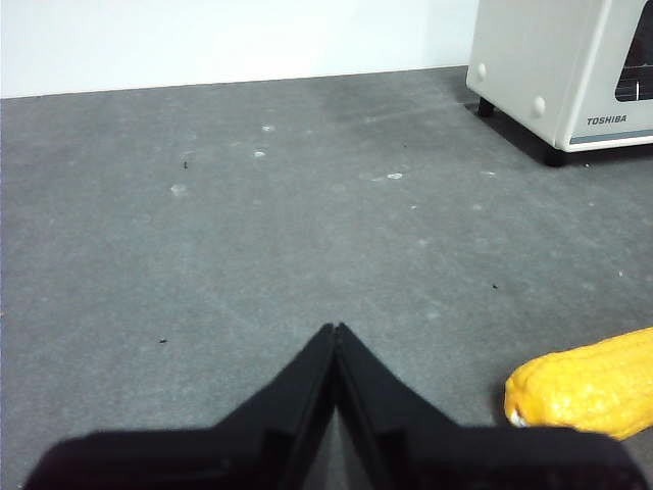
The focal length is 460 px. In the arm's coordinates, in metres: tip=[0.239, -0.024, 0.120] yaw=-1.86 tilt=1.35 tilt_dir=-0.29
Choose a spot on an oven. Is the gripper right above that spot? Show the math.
Oven: at (571, 71)
Spot straight below the gripper: below the picture
Gap right in the picture ≈ 0.204 m
Gap up in the picture ≈ 0.333 m
Picture right, in the arm's axes = (cos(yaw), sin(yaw)) = (cos(-1.86), sin(-1.86)) = (-0.285, -0.958)
Picture up, in the arm's axes = (-sin(yaw), cos(yaw)) = (0.958, -0.285)
Move = gap right · picture right + gap up · picture up = 0.204 · (-0.285, -0.958) + 0.333 · (0.958, -0.285) = (0.261, -0.290) m
New position = tip + move = (0.239, -0.024) + (0.261, -0.290) = (0.500, -0.314) m
Length of the move = √(0.261² + (-0.290)²) = 0.390 m
Lined up (within 0.02 m)? 0.390 ≥ 0.02, so no
